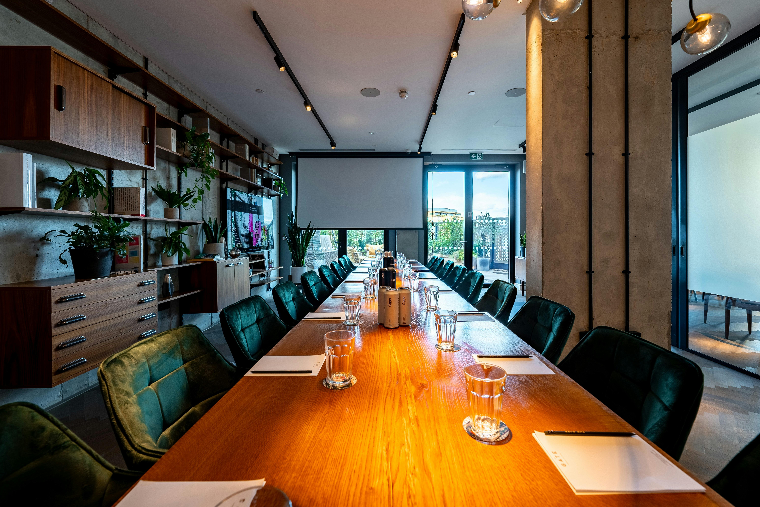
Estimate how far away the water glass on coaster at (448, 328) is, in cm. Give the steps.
Edge pixels: (446, 309), (448, 351)
Physical size ~ 16.9 cm
Size in pixels = sqrt((448 - 446)**2 + (351 - 309)**2) = 42 px
Focal length ~ 330 px
Distance = focal length * physical size / size in pixels = 330 * 16.9 / 42 = 132.8 cm
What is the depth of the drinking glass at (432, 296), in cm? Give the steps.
Edge pixels: (431, 285), (431, 311)
Physical size ~ 15.5 cm
Size in pixels = 311 - 285 = 26 px
Distance = focal length * physical size / size in pixels = 330 * 15.5 / 26 = 196.7 cm
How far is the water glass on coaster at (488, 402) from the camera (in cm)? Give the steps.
Edge pixels: (485, 363), (485, 440)
Physical size ~ 17.7 cm
Size in pixels = 440 - 363 = 77 px
Distance = focal length * physical size / size in pixels = 330 * 17.7 / 77 = 75.9 cm
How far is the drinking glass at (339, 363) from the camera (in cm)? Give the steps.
Edge pixels: (339, 330), (338, 389)
Physical size ~ 18.0 cm
Size in pixels = sqrt((339 - 338)**2 + (389 - 330)**2) = 59 px
Distance = focal length * physical size / size in pixels = 330 * 18.0 / 59 = 100.7 cm
